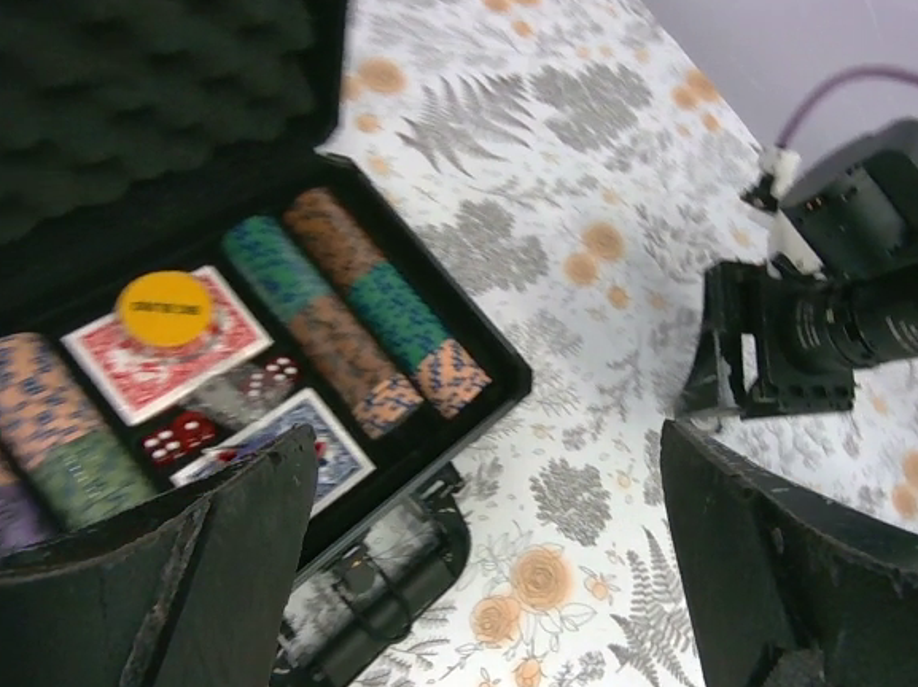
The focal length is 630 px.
sideways alignment to the case near <155, 112> = 17 centimeters to the left
lateral move to align with the yellow BIG BLIND button = 19 centimeters to the left
TCP advance needed to reach the yellow BIG BLIND button = 17 centimeters
end effector to the case near <155, 112> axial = 23 centimeters
